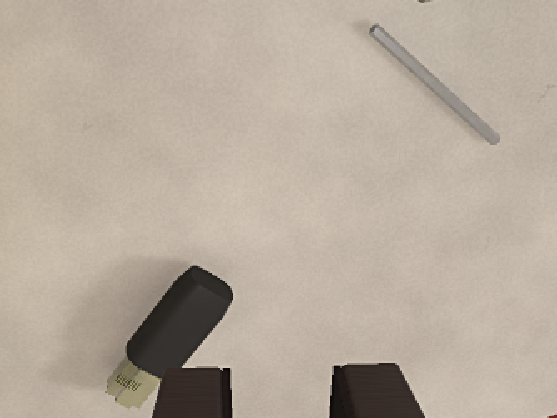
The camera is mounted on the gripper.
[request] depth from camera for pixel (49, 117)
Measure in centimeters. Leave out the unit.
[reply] 19.0
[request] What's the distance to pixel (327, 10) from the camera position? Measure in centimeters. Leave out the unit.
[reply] 18.7
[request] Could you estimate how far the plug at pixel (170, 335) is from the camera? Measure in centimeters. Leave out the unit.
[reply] 20.8
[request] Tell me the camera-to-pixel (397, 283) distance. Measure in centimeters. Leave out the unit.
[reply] 22.4
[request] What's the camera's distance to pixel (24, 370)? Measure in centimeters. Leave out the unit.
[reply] 22.2
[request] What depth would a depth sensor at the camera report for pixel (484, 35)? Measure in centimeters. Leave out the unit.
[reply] 19.5
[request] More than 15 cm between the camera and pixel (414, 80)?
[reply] yes
